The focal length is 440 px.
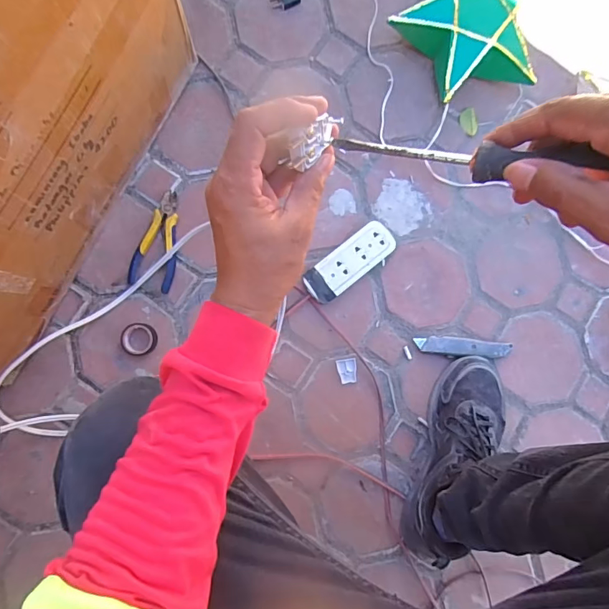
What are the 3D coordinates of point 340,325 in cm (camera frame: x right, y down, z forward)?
(5.8, 3.4, 69.7)

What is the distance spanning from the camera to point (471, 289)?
73.5 cm

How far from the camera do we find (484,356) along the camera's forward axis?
0.692 metres

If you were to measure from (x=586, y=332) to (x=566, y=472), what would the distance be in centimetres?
39.7

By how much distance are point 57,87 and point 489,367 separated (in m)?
0.663

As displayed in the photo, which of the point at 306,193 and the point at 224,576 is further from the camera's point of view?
the point at 224,576

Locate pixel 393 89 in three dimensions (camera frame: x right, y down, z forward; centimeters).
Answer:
(14.9, -36.2, 73.7)

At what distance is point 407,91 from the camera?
0.744 metres

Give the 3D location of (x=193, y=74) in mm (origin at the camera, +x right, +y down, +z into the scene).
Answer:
(-180, -373, 710)

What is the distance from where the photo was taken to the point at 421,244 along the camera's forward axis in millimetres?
728

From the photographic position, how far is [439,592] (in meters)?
0.682

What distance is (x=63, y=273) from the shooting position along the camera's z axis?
643 millimetres

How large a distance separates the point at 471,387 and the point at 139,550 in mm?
527

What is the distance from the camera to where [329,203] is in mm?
718

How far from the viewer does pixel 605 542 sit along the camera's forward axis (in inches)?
14.41

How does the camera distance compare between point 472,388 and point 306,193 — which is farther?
point 472,388

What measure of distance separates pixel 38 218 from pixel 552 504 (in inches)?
24.84

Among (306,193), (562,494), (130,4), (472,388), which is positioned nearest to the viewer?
(306,193)

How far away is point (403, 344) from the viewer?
2.356 feet

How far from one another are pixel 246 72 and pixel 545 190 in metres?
0.626

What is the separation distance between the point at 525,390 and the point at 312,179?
2.007 feet

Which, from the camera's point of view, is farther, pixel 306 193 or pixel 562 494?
pixel 562 494

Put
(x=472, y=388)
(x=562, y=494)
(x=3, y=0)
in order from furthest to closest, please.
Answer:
1. (x=472, y=388)
2. (x=562, y=494)
3. (x=3, y=0)
